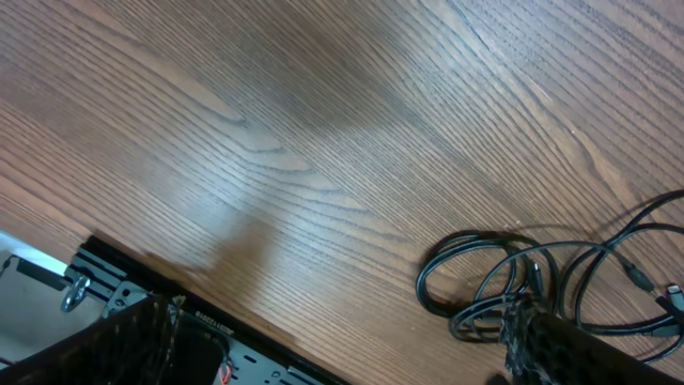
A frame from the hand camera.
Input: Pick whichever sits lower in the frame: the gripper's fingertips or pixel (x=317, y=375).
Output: pixel (x=317, y=375)
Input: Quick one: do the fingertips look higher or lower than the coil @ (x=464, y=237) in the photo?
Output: lower
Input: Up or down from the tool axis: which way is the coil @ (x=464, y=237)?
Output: down
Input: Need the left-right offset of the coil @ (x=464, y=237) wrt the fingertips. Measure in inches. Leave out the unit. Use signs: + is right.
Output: 4.5
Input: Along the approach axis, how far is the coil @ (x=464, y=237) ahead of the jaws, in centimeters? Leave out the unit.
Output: 20.1
